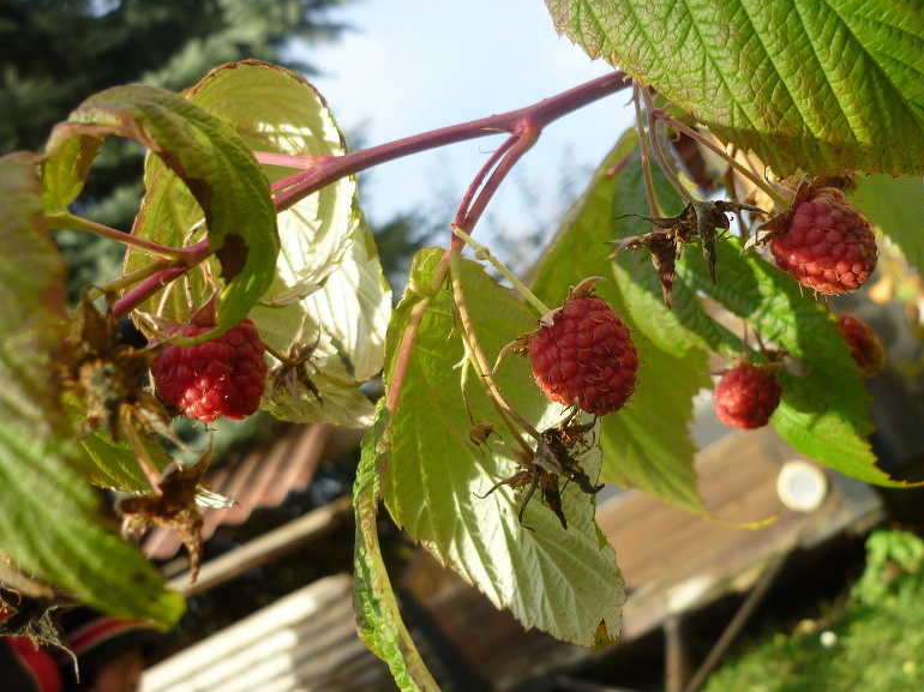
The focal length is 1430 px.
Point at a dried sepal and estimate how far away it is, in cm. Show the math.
Location: (109, 375)
Edges: (75, 310), (142, 433)
Span in the image = √((142 − 75)² + (433 − 310)²) = 140 px
Physical span ≈ 1.9 cm
Depth = focal length × physical span / span in the image = 1430 × 1.9 / 140 = 19.4 cm
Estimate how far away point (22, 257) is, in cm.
17.7
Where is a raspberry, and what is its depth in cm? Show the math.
Location: (585, 356)
Edges: (561, 308), (613, 411)
Span in the image = √((613 − 561)² + (411 − 308)²) = 115 px
Physical span ≈ 1.9 cm
Depth = focal length × physical span / span in the image = 1430 × 1.9 / 115 = 23.6 cm
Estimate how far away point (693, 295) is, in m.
0.302
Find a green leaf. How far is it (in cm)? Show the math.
Location: (466, 469)
Edges: (415, 260), (563, 638)
Span in the image = √((563 − 415)² + (638 − 260)²) = 406 px
Physical span ≈ 7.3 cm
Depth = focal length × physical span / span in the image = 1430 × 7.3 / 406 = 25.7 cm
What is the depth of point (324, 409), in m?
0.267
